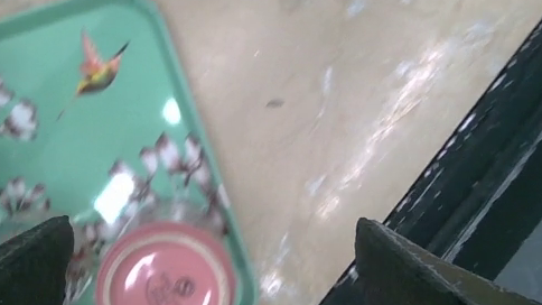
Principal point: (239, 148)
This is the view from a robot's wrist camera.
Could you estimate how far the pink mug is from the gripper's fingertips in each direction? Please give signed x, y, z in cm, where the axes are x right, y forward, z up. (-3.7, 14.2, -6.4)
